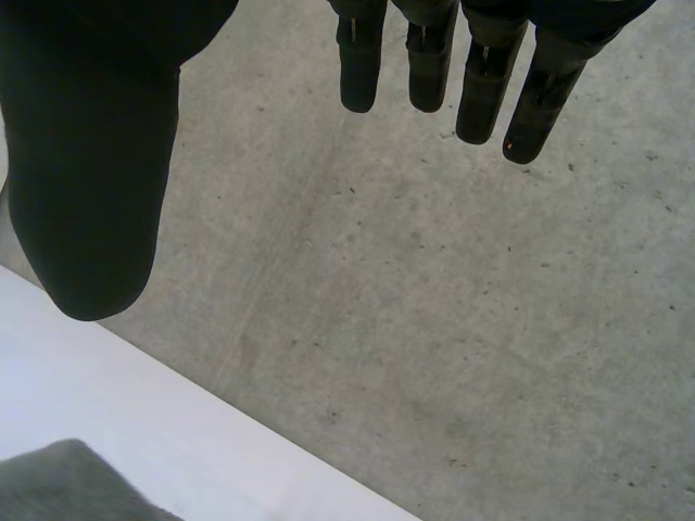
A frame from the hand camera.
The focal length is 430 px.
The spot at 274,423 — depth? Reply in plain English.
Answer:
From where the picture was taken, the spot at 274,423 is about 0.729 m away.
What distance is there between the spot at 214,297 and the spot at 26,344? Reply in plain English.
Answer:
As the crow flies, the spot at 214,297 to the spot at 26,344 is 0.282 m.
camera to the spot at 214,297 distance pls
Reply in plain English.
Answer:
The spot at 214,297 has a depth from the camera of 0.757 m.
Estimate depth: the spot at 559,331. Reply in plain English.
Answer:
The camera is separated from the spot at 559,331 by 0.635 m.
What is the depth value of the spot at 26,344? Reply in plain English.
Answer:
The camera's distance to the spot at 26,344 comes out to 0.636 m.
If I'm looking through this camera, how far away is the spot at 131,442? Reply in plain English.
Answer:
The spot at 131,442 sits 0.546 m from the camera.
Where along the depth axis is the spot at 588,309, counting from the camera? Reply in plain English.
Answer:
The distance between the lens and the spot at 588,309 is 0.626 m.
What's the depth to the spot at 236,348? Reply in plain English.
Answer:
The depth of the spot at 236,348 is 0.746 m.
